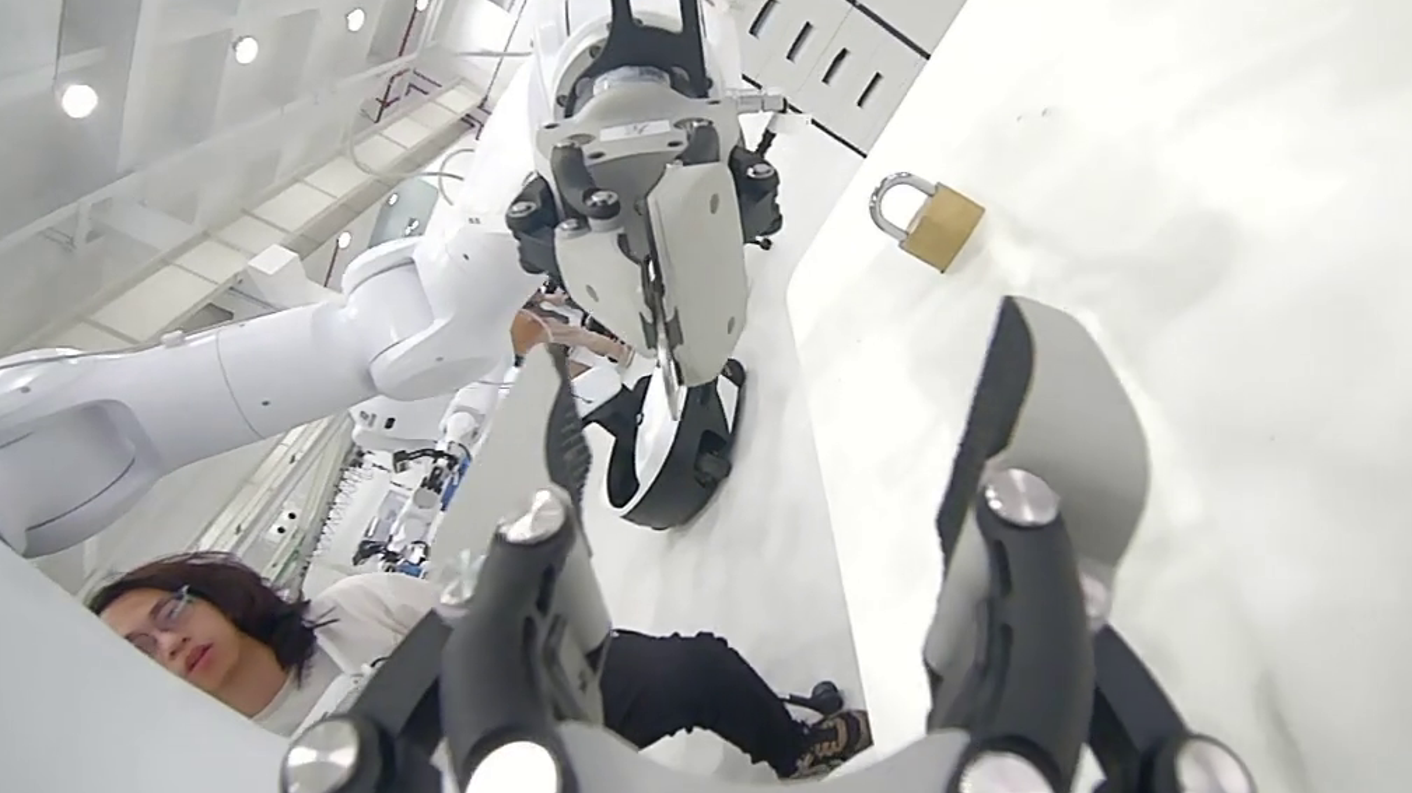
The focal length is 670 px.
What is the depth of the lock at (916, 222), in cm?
37.9
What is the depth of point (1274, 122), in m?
0.231
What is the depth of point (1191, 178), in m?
0.257
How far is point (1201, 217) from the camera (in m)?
0.245
